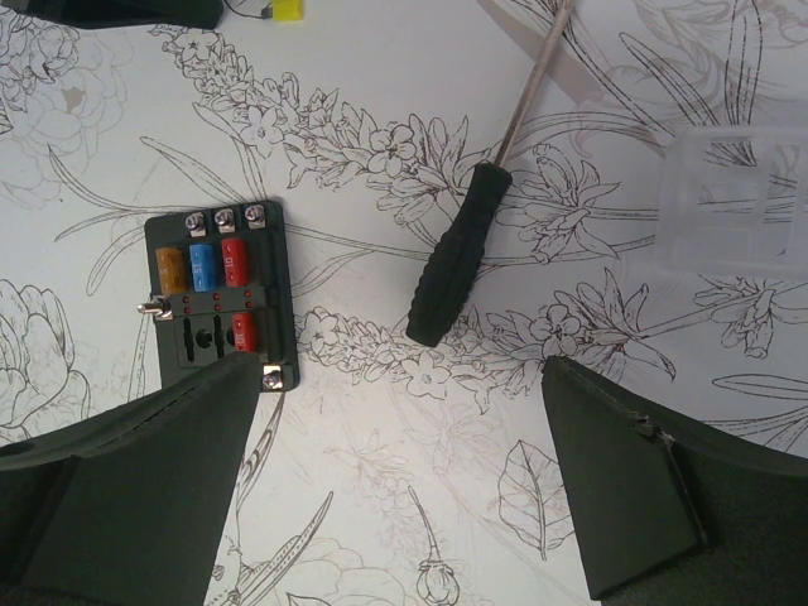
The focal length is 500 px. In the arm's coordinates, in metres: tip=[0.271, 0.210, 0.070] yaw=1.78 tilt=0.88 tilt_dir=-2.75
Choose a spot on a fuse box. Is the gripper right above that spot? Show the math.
Fuse box: at (220, 299)
Where the gripper would land: (420, 349)
Error right in the image ≈ -0.086 m
Error up in the image ≈ 0.019 m
Image right, in the arm's axes = (cos(yaw), sin(yaw)) = (cos(1.78), sin(1.78)) = (-0.208, 0.978)
Image up, in the arm's axes = (-sin(yaw), cos(yaw)) = (-0.978, -0.208)
Move = error right * image right + error up * image up = -0.086 * (-0.208, 0.978) + 0.019 * (-0.978, -0.208) = (-0.001, -0.088) m
New position = tip + move = (0.271, 0.210) + (-0.001, -0.088) = (0.270, 0.122) m
Distance to move = sqrt((-0.001)^2 + (-0.088)^2) = 0.088 m
Lined up (within 0.02 m)? 0.088 >= 0.02, so no
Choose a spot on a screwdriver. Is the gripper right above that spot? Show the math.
Screwdriver: at (450, 272)
Where the gripper would land: (420, 349)
Error right in the image ≈ 0.012 m
Error up in the image ≈ 0.030 m
Image right, in the arm's axes = (cos(yaw), sin(yaw)) = (cos(1.78), sin(1.78)) = (-0.208, 0.978)
Image up, in the arm's axes = (-sin(yaw), cos(yaw)) = (-0.978, -0.208)
Move = error right * image right + error up * image up = 0.012 * (-0.208, 0.978) + 0.030 * (-0.978, -0.208) = (-0.032, 0.005) m
New position = tip + move = (0.271, 0.210) + (-0.032, 0.005) = (0.239, 0.215) m
Distance to move = sqrt((-0.032)^2 + 0.005^2) = 0.032 m
Lined up (within 0.02 m)? 0.032 >= 0.02, so no
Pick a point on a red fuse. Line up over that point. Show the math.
Red fuse: at (234, 249)
Where the gripper would land: (420, 349)
Error right in the image ≈ -0.073 m
Error up in the image ≈ 0.040 m
Image right, in the arm's axes = (cos(yaw), sin(yaw)) = (cos(1.78), sin(1.78)) = (-0.208, 0.978)
Image up, in the arm's axes = (-sin(yaw), cos(yaw)) = (-0.978, -0.208)
Move = error right * image right + error up * image up = -0.073 * (-0.208, 0.978) + 0.040 * (-0.978, -0.208) = (-0.024, -0.080) m
New position = tip + move = (0.271, 0.210) + (-0.024, -0.080) = (0.247, 0.130) m
Distance to move = sqrt((-0.024)^2 + (-0.080)^2) = 0.084 m
Lined up to begin with (within 0.02 m)? 0.084 >= 0.02, so no
